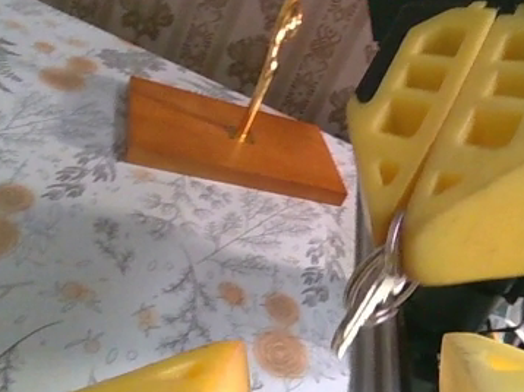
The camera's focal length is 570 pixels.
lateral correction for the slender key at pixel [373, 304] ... right 6 mm
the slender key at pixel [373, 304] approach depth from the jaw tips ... 22 mm
